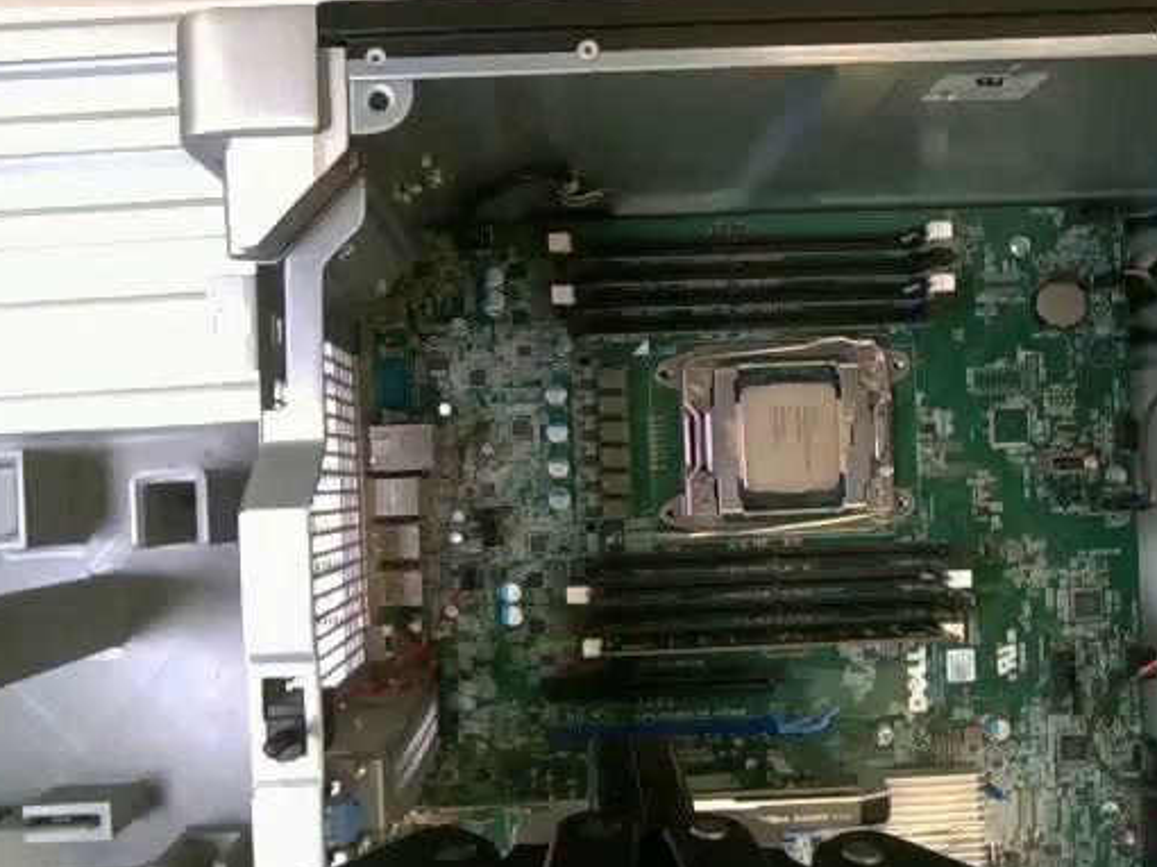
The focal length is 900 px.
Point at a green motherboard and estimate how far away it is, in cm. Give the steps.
Location: (953, 711)
Edges: (422, 579), (1134, 561)
Size in pixels = sqrt((1134 - 422)**2 + (579 - 561)**2) = 712 px
Physical size ~ 28.6 cm
Depth = focal length * physical size / size in pixels = 900 * 28.6 / 712 = 36.2 cm
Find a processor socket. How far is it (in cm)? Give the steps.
Location: (786, 423)
Edges: (687, 437), (891, 433)
Size in pixels = sqrt((891 - 687)**2 + (437 - 433)**2) = 204 px
Physical size ~ 8.1 cm
Depth = focal length * physical size / size in pixels = 900 * 8.1 / 204 = 35.7 cm
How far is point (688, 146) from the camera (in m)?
0.28
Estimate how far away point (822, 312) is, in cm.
35.7
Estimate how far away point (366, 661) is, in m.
0.32
